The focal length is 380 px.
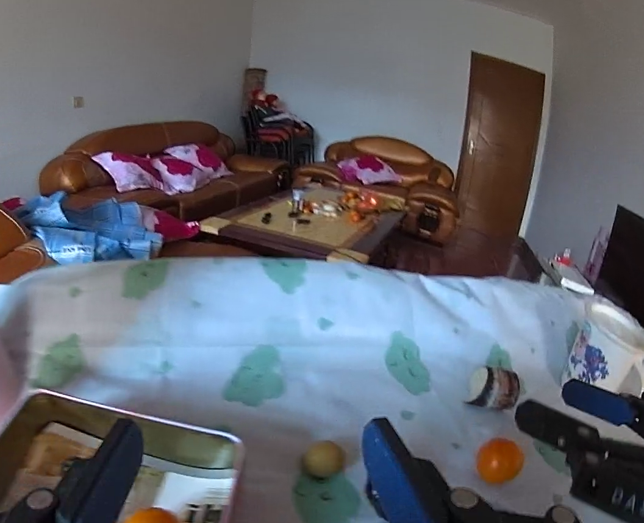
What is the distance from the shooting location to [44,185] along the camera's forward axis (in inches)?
76.14

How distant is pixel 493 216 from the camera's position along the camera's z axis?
400.1 cm

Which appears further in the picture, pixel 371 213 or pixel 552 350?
pixel 371 213

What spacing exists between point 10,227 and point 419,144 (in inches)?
154.58

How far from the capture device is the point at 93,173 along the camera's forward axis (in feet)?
6.609

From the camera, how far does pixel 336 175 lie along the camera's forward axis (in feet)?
11.186

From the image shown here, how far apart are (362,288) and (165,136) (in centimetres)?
295.8

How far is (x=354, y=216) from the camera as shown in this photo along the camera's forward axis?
1.970 m

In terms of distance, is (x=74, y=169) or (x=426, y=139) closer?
(x=74, y=169)

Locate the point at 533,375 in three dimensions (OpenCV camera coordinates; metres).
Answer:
(0.247, 0.114, 0.363)

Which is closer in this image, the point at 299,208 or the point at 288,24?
the point at 299,208

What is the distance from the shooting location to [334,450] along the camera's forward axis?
21.8 cm

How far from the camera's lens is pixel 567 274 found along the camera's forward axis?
1783mm

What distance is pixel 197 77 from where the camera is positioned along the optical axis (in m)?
3.336

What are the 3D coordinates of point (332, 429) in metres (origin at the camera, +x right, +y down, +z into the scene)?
(0.011, 0.123, 0.258)

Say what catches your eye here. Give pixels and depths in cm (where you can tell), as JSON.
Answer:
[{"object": "loose orange", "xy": [500, 459], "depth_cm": 21.7}, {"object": "small yellow-green fruit", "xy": [323, 457], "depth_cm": 21.3}, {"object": "pink tin box", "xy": [193, 482], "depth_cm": 18.9}, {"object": "small jar", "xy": [494, 389], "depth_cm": 28.8}, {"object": "white flowered mug", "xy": [610, 349]}]

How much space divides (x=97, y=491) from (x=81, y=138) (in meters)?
2.908

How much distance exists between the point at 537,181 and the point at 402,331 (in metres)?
4.248
